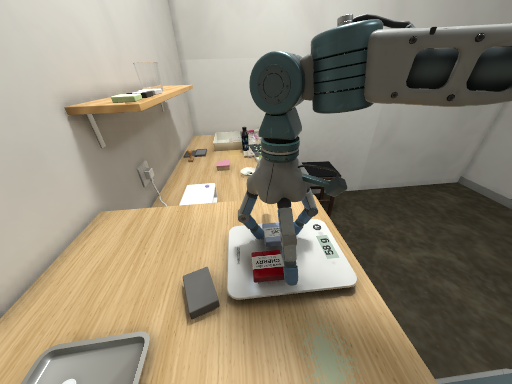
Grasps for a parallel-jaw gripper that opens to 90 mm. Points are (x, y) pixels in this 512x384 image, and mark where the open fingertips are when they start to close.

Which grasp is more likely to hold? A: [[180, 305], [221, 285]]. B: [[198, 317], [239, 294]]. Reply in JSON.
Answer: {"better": "A", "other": "finger_hits_object"}

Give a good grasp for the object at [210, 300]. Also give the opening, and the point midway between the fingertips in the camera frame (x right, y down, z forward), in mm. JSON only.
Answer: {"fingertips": [[180, 301], [220, 284]], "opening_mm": 67, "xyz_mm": [-92, 169, 331]}

